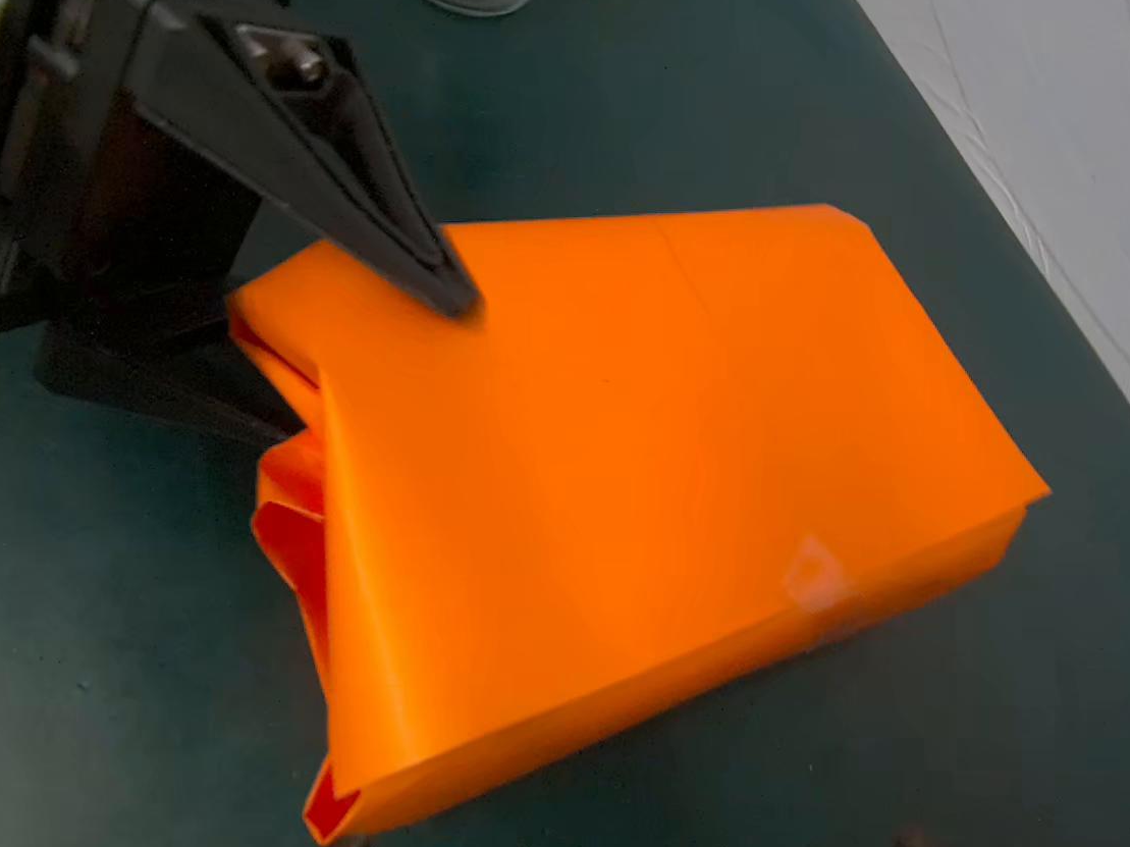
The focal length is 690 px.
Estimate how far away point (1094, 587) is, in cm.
35.2
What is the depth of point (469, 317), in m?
0.19
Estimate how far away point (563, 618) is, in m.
0.16
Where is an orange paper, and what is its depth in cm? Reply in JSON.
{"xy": [601, 490], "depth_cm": 17.7}
